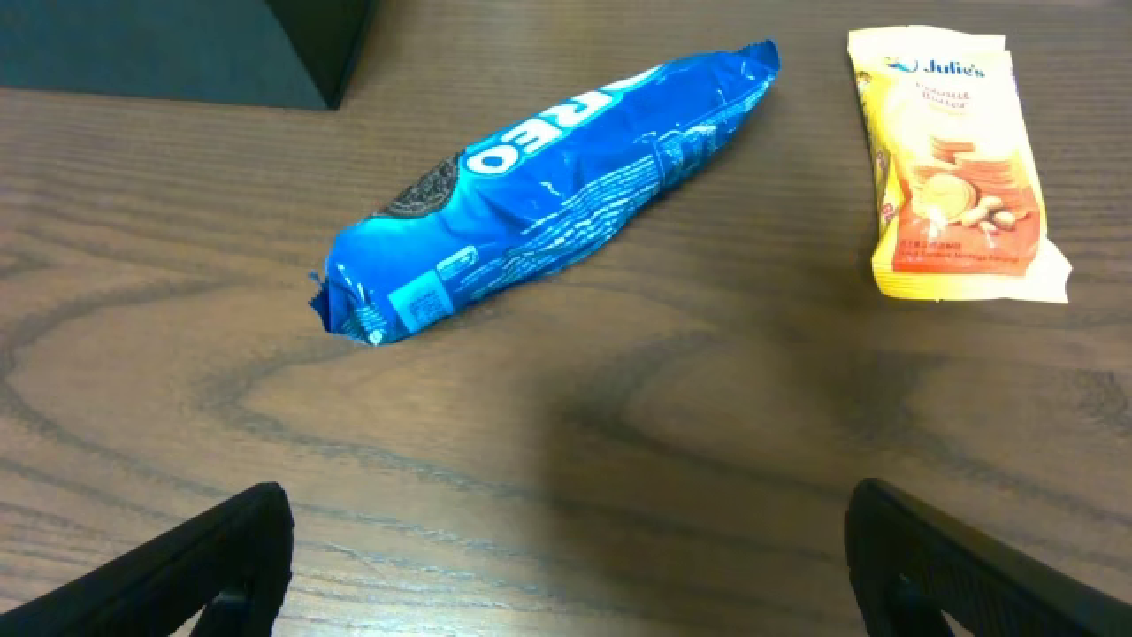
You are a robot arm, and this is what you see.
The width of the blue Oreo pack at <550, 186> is 0.053 metres.
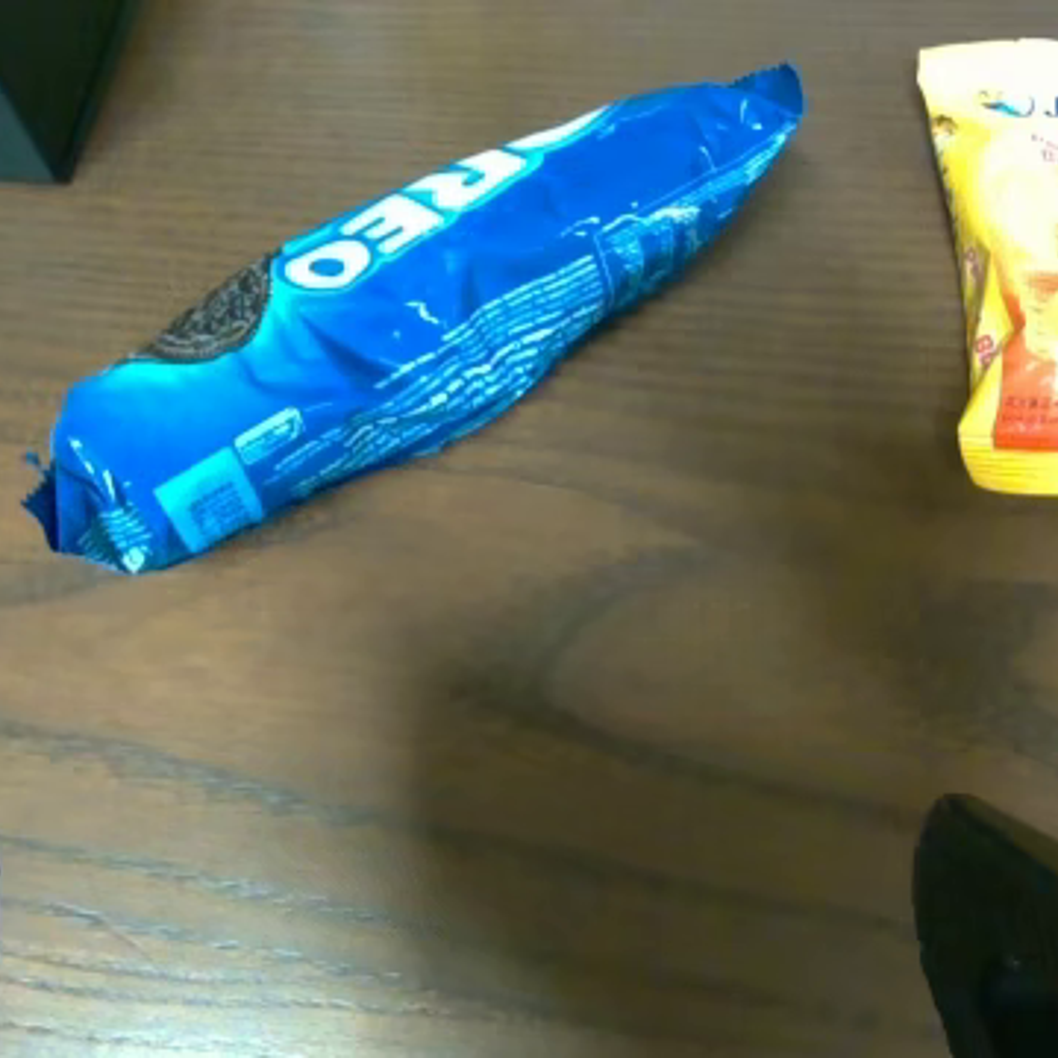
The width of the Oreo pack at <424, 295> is 0.052 metres.
